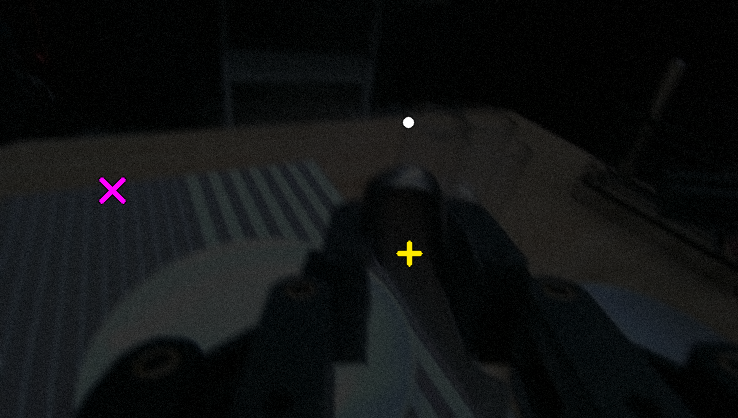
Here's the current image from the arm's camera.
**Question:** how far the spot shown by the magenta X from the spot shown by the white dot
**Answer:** Just about 30.2 centimetres.

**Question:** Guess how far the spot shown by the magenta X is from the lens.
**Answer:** It's about 37.6 centimetres away.

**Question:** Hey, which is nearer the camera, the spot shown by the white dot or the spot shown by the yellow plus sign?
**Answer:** The closer one is the spot shown by the yellow plus sign.

